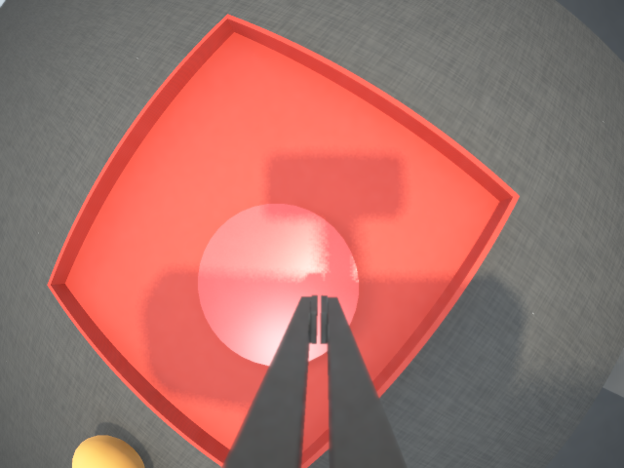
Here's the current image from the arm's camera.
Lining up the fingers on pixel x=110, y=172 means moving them thirteen centimetres left and six centimetres up.
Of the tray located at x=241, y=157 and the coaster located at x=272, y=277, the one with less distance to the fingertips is the coaster.
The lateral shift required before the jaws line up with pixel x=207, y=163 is seven centimetres left.
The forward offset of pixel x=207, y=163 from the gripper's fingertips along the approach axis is six centimetres.
